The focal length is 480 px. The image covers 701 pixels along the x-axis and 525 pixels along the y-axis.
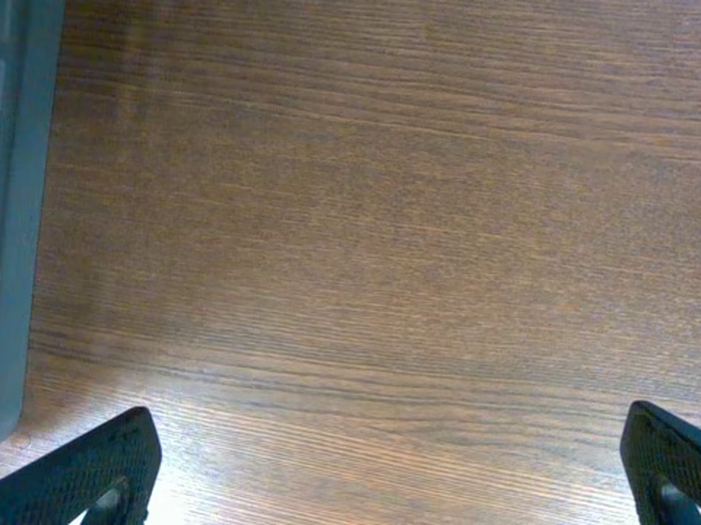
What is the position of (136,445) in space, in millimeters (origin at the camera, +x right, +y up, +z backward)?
(-40, -34, -92)

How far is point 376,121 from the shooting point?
0.894 feet

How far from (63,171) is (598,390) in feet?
1.133

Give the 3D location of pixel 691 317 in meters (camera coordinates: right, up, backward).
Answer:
(0.180, -0.029, -0.233)

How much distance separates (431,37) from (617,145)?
0.120 metres

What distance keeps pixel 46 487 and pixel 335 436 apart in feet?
0.714

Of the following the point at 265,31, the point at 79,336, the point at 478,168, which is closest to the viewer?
the point at 478,168

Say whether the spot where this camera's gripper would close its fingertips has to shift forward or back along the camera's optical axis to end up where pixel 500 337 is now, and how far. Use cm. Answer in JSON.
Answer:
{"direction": "forward", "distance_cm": 15.9}

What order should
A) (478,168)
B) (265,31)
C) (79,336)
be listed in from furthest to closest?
(79,336) > (265,31) > (478,168)

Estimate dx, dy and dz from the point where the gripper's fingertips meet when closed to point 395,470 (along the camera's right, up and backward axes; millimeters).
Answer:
(17, -83, -170)

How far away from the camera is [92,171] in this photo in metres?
0.311

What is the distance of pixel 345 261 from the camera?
0.274 m

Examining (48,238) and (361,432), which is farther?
(48,238)

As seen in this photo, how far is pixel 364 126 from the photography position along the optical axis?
274mm

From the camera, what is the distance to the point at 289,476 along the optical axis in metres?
0.279

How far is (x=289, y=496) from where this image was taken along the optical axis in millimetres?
279

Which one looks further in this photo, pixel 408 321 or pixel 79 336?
pixel 79 336

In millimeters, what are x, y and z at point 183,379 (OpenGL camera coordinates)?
(-100, -71, -295)

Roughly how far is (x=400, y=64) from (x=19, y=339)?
11.09 inches

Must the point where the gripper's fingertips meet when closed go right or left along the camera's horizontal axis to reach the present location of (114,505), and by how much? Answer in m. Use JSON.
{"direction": "left", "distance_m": 0.049}

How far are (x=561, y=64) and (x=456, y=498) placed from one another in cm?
24.7

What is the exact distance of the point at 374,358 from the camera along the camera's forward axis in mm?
269

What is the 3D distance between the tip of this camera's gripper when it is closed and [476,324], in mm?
174

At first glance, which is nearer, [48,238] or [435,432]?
[435,432]

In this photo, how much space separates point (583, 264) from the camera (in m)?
0.245

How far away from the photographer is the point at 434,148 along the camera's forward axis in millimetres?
265

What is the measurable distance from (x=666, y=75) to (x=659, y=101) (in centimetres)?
1.5
